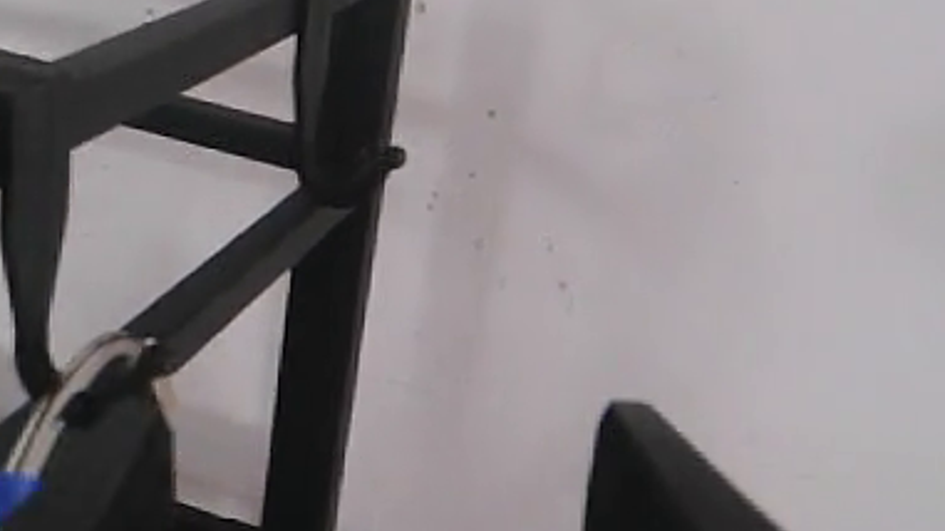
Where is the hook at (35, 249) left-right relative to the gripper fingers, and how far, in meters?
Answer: Left: 0.05 m.
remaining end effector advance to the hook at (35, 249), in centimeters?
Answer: 5 cm.
